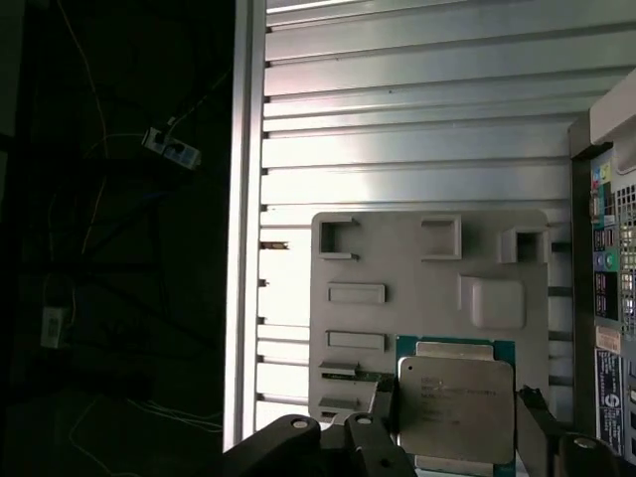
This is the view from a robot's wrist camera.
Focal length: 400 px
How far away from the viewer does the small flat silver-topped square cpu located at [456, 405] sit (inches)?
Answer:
It's about 6.0 in away.
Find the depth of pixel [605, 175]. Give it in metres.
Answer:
That's 0.293 m.
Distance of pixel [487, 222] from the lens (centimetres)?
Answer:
Close to 35.1 cm.
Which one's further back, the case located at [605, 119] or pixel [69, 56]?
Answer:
Pixel [69, 56] is further away.
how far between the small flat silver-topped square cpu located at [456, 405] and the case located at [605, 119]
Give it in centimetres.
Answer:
Roughly 24.3 cm.
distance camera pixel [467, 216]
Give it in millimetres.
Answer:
It's 356 mm away.
